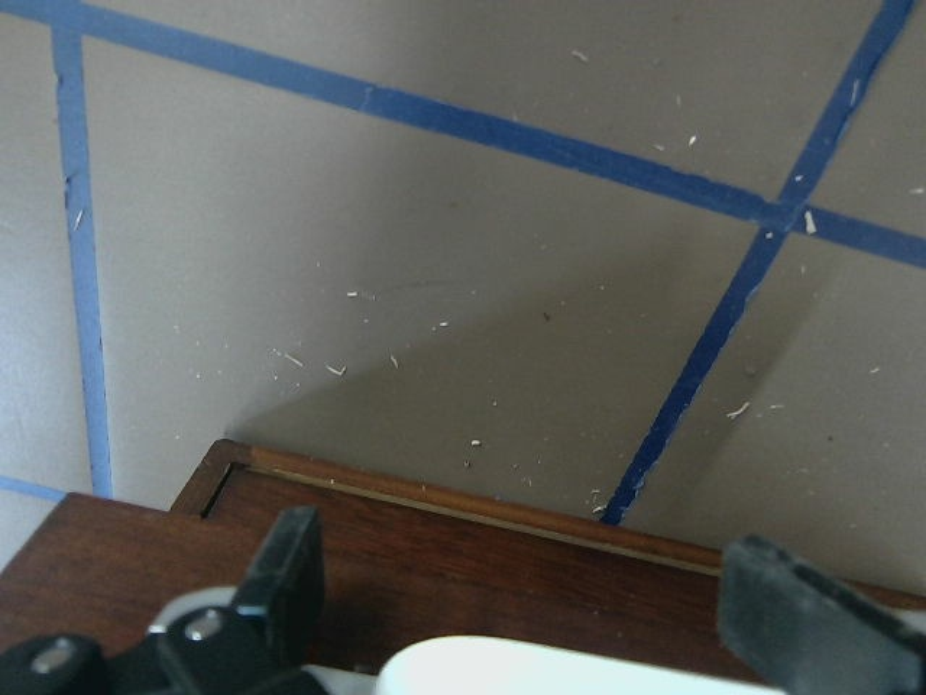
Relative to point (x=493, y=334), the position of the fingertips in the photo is lower.
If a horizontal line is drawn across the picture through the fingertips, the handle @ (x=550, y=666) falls below it.
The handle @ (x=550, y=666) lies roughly 5.7 centimeters from the fingertips.
